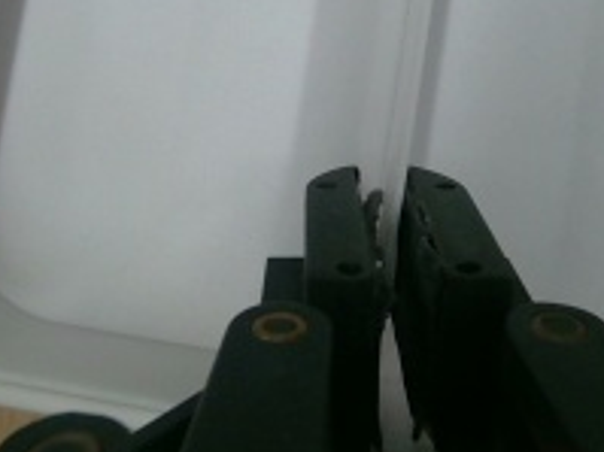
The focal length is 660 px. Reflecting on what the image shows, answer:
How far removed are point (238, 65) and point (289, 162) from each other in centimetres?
3.1

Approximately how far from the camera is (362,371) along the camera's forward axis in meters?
0.08

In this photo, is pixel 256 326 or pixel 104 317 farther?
pixel 104 317

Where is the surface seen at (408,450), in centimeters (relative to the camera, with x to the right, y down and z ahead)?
(1.4, 3.0, 9.1)

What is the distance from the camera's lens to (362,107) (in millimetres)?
178

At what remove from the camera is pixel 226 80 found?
0.594ft

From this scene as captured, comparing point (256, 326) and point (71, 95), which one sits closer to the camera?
point (256, 326)

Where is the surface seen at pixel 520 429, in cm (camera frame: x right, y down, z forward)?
(2.3, 2.1, 7.0)

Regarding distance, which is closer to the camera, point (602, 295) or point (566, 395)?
point (566, 395)

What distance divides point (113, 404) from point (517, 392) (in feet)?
0.28

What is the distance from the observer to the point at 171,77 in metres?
0.18

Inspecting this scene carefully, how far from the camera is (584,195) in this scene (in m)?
0.18

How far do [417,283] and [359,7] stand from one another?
113 mm

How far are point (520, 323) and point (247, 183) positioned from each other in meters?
0.12

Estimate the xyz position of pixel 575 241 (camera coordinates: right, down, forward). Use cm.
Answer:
(7.4, 0.4, 17.8)

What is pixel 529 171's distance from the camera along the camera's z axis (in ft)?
0.58

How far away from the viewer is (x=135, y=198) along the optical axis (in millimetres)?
183

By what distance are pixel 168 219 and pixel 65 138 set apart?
0.122ft

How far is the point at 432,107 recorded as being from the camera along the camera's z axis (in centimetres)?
17.8

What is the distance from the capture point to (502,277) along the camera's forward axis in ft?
0.26

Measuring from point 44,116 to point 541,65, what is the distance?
0.14 metres
